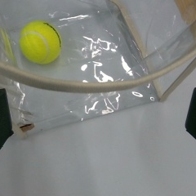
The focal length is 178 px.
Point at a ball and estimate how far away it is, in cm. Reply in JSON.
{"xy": [40, 42], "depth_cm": 26.4}
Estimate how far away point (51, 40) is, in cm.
26.9
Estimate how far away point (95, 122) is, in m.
0.291
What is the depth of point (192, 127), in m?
0.086
